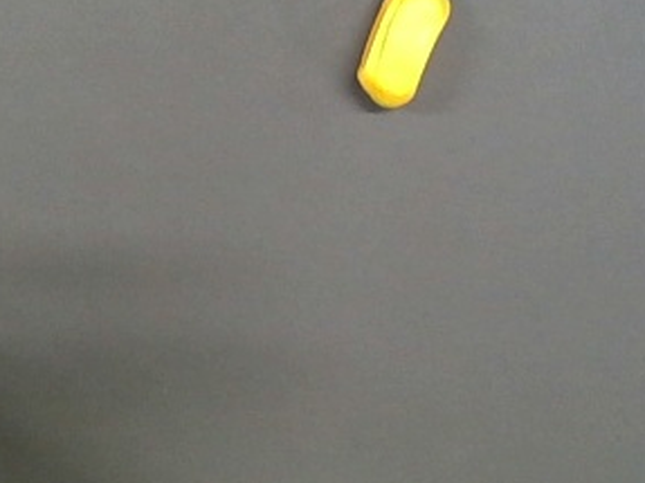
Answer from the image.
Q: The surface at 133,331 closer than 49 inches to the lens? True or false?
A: True.
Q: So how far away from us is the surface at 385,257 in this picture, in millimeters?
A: 611 millimeters or so.
